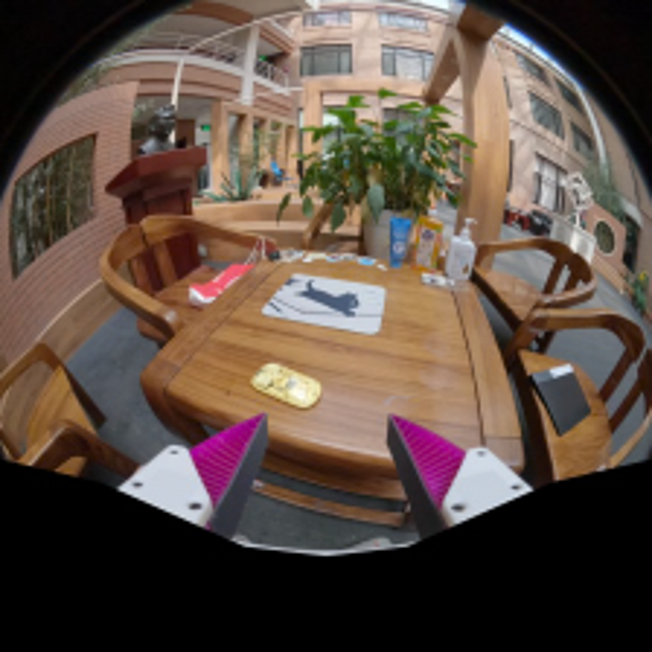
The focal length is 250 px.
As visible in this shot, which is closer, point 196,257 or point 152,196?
point 152,196

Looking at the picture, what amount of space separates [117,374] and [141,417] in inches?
16.29

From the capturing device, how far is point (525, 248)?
3.817 ft

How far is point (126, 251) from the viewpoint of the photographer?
0.791m

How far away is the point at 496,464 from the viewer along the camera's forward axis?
0.260 feet

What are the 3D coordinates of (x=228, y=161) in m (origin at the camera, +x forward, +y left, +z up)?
(4.565, 2.218, 3.704)

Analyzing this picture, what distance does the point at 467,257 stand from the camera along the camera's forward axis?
2.205ft

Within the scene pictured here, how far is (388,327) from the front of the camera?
0.520 m

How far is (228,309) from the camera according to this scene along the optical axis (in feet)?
1.843

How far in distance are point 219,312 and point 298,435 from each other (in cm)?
36.0

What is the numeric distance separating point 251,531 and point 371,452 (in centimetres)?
63.4

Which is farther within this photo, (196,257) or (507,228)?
(507,228)

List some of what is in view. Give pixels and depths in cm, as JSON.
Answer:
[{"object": "white bottle", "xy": [458, 257], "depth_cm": 68.4}, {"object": "blue cup", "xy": [400, 237], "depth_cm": 71.9}, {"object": "wooden table", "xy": [379, 374], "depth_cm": 41.5}, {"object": "pale grey mouse mat", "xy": [309, 312], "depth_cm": 55.6}, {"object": "dark mouse", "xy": [339, 298], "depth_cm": 60.6}, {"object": "potted plant", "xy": [379, 146], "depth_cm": 95.3}]

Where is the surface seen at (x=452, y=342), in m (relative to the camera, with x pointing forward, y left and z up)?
(0.484, -0.262, -0.035)

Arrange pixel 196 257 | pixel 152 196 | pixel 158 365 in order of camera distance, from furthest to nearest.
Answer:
1. pixel 196 257
2. pixel 152 196
3. pixel 158 365

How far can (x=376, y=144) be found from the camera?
0.922 metres

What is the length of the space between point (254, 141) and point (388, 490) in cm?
682.9

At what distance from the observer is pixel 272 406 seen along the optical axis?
1.175 ft
